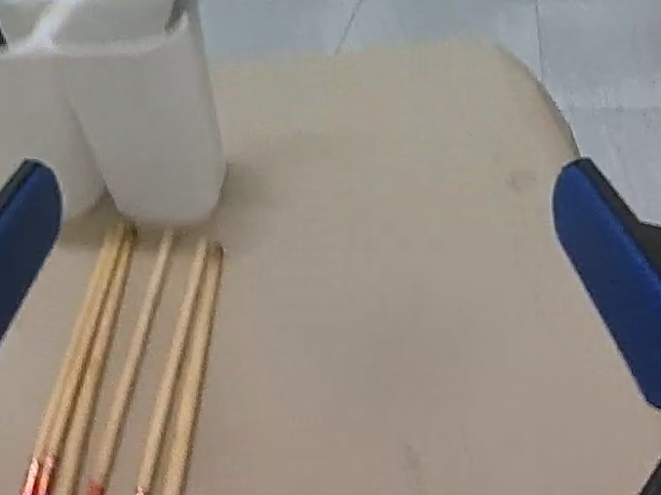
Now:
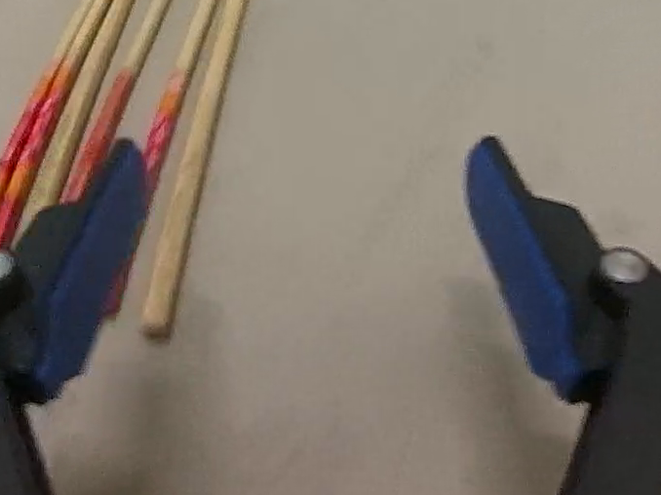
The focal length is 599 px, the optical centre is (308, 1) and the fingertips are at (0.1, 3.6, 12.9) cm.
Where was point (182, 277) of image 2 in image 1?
out of view
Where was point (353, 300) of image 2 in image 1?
out of view
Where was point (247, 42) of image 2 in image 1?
[201, 446]
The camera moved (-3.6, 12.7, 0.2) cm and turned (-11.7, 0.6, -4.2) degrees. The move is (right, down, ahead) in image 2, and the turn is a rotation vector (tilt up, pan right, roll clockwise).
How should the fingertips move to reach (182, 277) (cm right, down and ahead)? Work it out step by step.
Same point in image 1: out of view, so can't triangulate
Depth ≈ 14.9 cm
Right of the camera ≈ -3.4 cm
Down from the camera ≈ 7.6 cm
From the fingertips = (right, down, depth) − fingertips = (-3.4, 7.6, 14.9) − (0.1, 3.6, 12.9) = (-3.5, 4.0, 2.0) cm
Between the fingers? no
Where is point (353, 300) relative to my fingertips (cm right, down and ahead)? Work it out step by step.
Same point in image 1: out of view, so can't triangulate
Depth ≈ 14.2 cm
Right of the camera ≈ 1.2 cm
Down from the camera ≈ 7.8 cm
From the fingertips = (right, down, depth) − fingertips = (1.2, 7.8, 14.2) − (0.1, 3.6, 12.9) = (1.1, 4.2, 1.3) cm
Between the fingers? no
